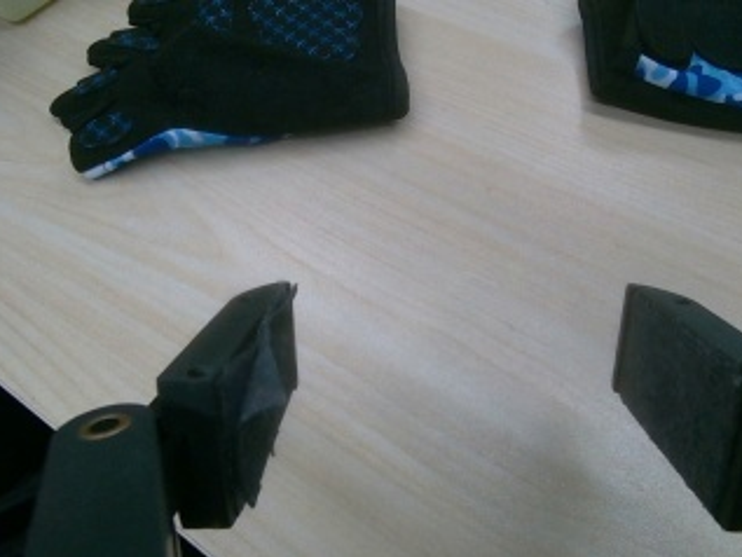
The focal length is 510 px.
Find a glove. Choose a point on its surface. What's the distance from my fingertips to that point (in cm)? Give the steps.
Where the fingertips would meet: at (448, 319), depth ≈ 11.2 cm
Glove: at (272, 69), depth ≈ 17.0 cm
Forward = object depth - fingertip depth = 17.0 - 11.2 = 5.8 cm
Right of the fingertips ≈ -5.4 cm
Down from the fingertips ≈ -8.0 cm
Straight-line distance = sqrt(forward^2 + right^2 + down^2) = sqrt(5.8^2 + (-5.4)^2 + (-8.0)^2) = 11.3 cm
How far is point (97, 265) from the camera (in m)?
0.157
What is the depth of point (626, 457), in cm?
12.5
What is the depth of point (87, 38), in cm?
20.6
